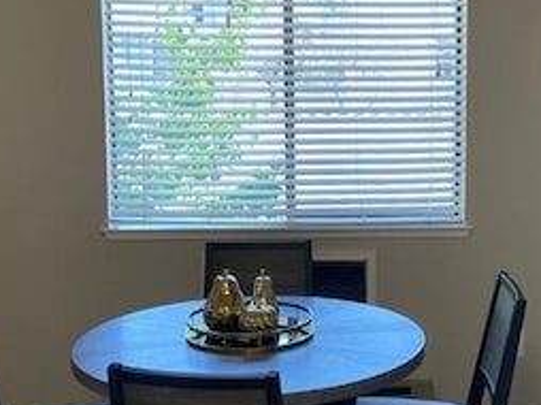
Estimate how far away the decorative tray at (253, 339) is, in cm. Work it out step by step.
Edges: (184, 333), (314, 324)
Real span ≈ 39.0 cm
Apparent span = √((314 - 184)² + (333 - 324)²) = 130 px
Focal length ≈ 950 px
Depth = focal length · real span / apparent span = 950 · 39.0 / 130 = 285.0 cm
